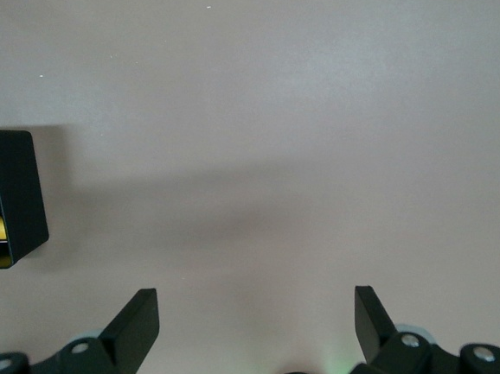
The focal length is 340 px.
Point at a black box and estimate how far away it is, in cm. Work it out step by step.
Pixel: (23, 228)
Edges: (24, 131), (24, 256)
Size in pixels = 256 - 131 = 125 px
True size ~ 22.5 cm
Distance = focal length * true size / size in pixels = 340 * 22.5 / 125 = 61.2 cm
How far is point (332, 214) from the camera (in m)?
0.636
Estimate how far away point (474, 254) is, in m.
0.639
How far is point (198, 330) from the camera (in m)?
0.697
